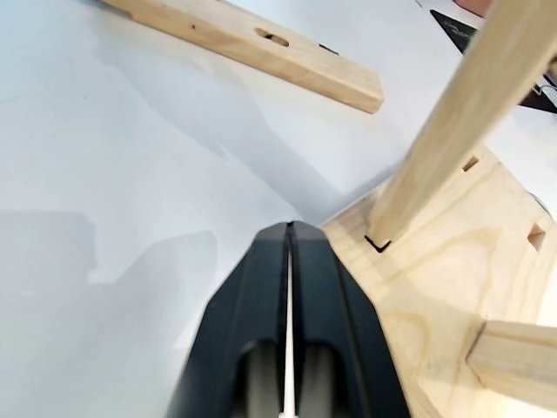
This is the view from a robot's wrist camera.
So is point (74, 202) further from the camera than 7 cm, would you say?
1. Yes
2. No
1
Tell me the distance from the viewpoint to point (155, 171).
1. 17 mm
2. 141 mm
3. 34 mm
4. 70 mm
2
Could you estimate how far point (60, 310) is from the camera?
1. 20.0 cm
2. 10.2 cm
2
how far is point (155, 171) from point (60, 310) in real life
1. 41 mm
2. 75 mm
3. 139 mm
2
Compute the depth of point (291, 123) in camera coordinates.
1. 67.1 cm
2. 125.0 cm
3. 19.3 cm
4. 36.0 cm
3
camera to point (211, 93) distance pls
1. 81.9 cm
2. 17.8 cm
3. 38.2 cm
2
